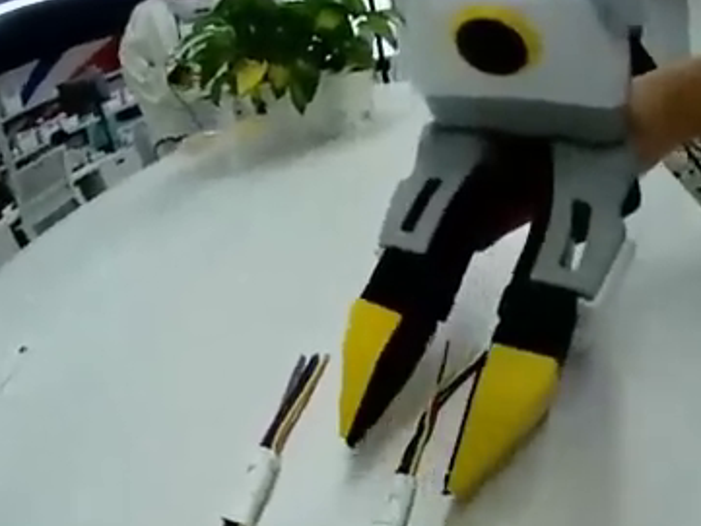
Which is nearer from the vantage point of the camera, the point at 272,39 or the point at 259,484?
the point at 259,484

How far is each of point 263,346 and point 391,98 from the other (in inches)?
44.62

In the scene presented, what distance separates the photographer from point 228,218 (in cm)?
44.4

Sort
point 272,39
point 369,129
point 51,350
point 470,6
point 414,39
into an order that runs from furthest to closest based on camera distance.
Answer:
point 369,129 → point 272,39 → point 51,350 → point 414,39 → point 470,6

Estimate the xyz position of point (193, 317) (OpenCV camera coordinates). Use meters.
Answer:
(-0.111, 0.034, 0.273)

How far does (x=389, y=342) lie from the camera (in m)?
0.14

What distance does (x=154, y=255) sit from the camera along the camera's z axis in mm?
406

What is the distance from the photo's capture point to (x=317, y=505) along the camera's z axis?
0.440 ft

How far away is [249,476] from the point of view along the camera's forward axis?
0.15 m

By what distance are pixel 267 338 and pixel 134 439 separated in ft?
0.32

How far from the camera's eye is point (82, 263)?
0.47 metres

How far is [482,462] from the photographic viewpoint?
10.6 centimetres

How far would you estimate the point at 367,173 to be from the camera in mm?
482

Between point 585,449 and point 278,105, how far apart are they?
2.151 ft

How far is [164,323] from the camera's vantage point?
0.28 m

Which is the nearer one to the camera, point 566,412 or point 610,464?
point 610,464

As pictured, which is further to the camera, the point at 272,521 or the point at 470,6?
the point at 272,521

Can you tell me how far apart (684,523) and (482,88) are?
173 millimetres

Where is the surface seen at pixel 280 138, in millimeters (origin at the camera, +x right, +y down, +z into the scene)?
(-124, -222, 697)

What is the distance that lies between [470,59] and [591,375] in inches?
5.72

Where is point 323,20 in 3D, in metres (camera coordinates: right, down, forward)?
(-0.053, -0.393, 0.575)

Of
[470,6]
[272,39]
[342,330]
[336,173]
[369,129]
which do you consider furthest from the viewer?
[369,129]

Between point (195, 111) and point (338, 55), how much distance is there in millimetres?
874
